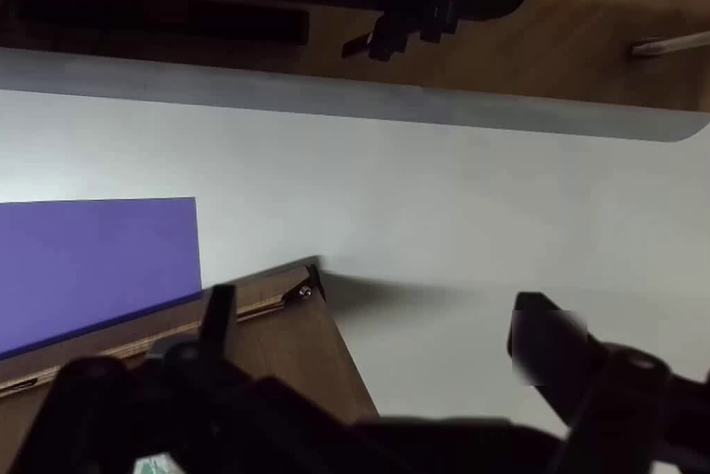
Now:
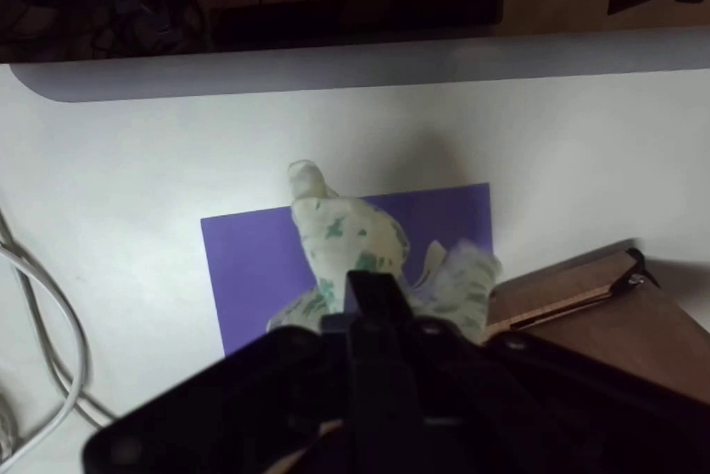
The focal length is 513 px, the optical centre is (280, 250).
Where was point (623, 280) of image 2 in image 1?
[294, 291]
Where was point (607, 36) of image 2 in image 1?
[295, 80]
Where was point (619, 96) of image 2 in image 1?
[304, 133]
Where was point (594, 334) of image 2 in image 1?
[263, 336]
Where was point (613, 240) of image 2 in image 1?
[301, 256]
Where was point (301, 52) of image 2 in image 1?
[8, 53]
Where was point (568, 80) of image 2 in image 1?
[261, 114]
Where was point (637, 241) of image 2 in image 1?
[321, 258]
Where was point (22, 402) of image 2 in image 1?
out of view
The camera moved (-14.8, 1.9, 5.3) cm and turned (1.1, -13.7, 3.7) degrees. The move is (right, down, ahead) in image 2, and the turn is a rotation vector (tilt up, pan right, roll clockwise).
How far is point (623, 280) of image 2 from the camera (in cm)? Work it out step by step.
Match in image 1: (294, 291)
Lens distortion: small
With the camera's turn undone = (294, 291) rotated by (-1.1, 13.7, -3.7) degrees = (423, 298)
Disparity in x = 423 − 623 = -200 px
Pixels from centre = 423 − 280 = 143 px
Depth = (focal length × move right − pixels from centre × move ahead) / disparity = (513 × (-14.8) − 143 × 5.3) / (-200) = (-7592.4 − 757.9) / (-200) = -8350.3 / (-200) = 41.8 cm
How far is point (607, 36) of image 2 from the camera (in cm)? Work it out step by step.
Match in image 1: (295, 80)
Lens distortion: small
With the camera's turn undone = (295, 80) rotated by (-1.1, 13.7, -3.7) degrees = (409, 81)
Disparity in x = 409 − 607 = -198 px
Pixels from centre = 409 − 280 = 129 px
Depth = (focal length × move right − pixels from centre × move ahead) / disparity = (513 × (-14.8) − 129 × 5.3) / (-198) = (-7592.4 − 683.7) / (-198) = -8276.1 / (-198) = 41.8 cm
